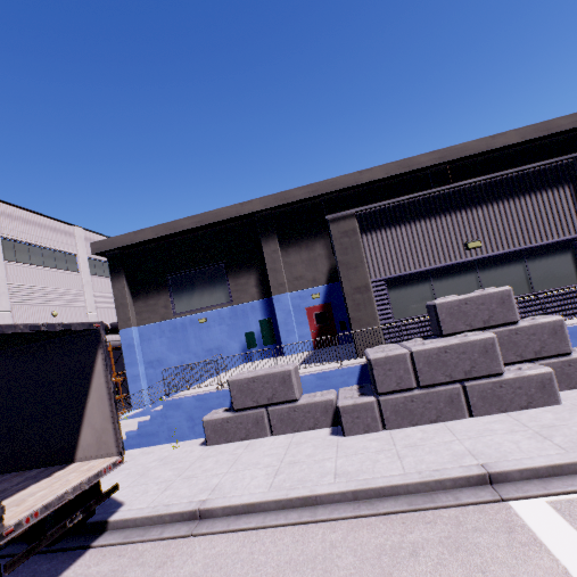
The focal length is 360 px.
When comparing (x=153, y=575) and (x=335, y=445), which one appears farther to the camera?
(x=335, y=445)

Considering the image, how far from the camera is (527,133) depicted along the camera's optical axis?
19.3 m

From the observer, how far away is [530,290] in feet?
39.6

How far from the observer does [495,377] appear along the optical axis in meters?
8.53

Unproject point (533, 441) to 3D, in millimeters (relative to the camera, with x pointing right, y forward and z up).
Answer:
(4451, 6636, -2789)

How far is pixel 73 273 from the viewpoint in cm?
2918

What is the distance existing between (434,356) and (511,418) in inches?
78.5

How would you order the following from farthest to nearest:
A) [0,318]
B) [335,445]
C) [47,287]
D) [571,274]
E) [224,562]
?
[47,287] → [0,318] → [571,274] → [335,445] → [224,562]

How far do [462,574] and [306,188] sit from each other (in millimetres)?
18996

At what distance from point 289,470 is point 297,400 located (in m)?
2.81

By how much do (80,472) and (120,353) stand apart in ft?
94.3

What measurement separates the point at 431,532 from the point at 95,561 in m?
5.42

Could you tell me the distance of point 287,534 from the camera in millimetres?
5593

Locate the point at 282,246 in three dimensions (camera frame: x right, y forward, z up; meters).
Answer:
(-0.36, 21.55, 2.44)

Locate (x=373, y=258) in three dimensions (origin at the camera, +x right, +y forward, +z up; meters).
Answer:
(2.96, 12.80, 1.01)

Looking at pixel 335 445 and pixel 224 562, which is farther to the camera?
pixel 335 445

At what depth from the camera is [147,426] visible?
1182 centimetres

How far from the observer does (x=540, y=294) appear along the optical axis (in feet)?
39.0

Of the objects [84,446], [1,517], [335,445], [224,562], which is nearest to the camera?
[1,517]

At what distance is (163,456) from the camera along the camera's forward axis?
10.2 metres

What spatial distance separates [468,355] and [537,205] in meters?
6.75

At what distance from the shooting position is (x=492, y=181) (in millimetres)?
12393

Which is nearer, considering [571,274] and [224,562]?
[224,562]
